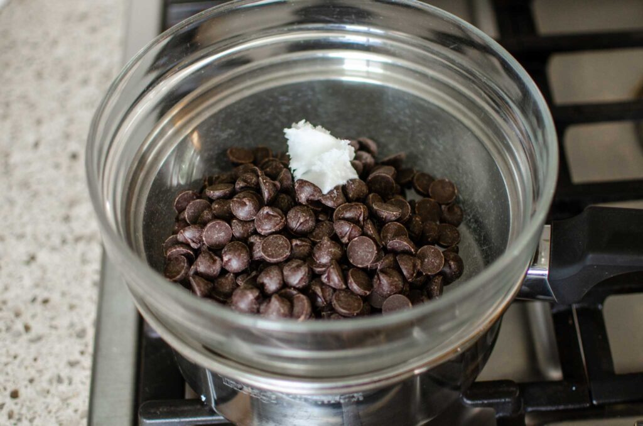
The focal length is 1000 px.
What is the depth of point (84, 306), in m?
0.424
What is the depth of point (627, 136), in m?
0.479
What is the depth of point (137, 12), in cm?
49.0
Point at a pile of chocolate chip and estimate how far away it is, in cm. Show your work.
Location: (317, 238)
Edges: (165, 240), (458, 235)
Size in pixels = √((458 − 165)² + (240 − 235)²) = 293 px
True size ≈ 11.3 cm
Depth = focal length × true size ÷ size in pixels = 1000 × 11.3 ÷ 293 = 38.6 cm
